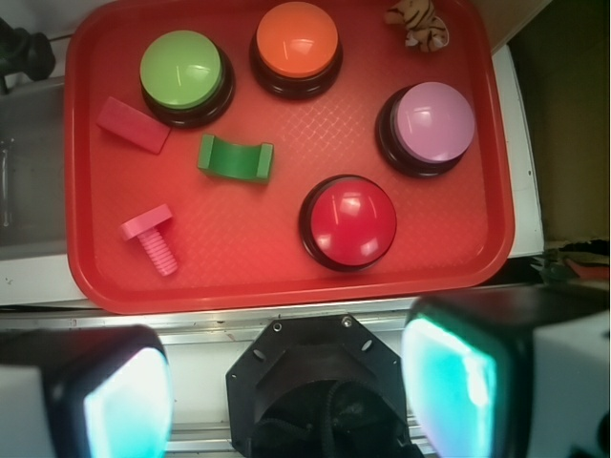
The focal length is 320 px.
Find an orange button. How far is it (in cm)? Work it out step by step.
Pixel: (297, 45)
Edges: (256, 40), (338, 40)
Size in pixels = 338 - 256 = 82 px
Physical size ≈ 6.7 cm
Depth = focal length * physical size / size in pixels = 320 * 6.7 / 82 = 26.1 cm
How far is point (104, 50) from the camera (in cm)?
28.4
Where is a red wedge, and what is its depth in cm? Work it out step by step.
Pixel: (132, 125)
Edges: (101, 109), (164, 142)
Size in pixels = sqrt((164 - 101)^2 + (142 - 109)^2) = 71 px
Physical size ≈ 6.1 cm
Depth = focal length * physical size / size in pixels = 320 * 6.1 / 71 = 27.5 cm
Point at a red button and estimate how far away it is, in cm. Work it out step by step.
Pixel: (350, 219)
Edges: (304, 244), (390, 201)
Size in pixels = sqrt((390 - 304)^2 + (244 - 201)^2) = 96 px
Physical size ≈ 8.1 cm
Depth = focal length * physical size / size in pixels = 320 * 8.1 / 96 = 27.0 cm
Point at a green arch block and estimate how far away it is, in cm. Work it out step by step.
Pixel: (236, 157)
Edges: (199, 153), (271, 164)
Size in pixels = sqrt((271 - 199)^2 + (164 - 153)^2) = 73 px
Physical size ≈ 5.9 cm
Depth = focal length * physical size / size in pixels = 320 * 5.9 / 73 = 25.9 cm
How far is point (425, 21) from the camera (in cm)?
27.3
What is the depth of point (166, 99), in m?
0.251
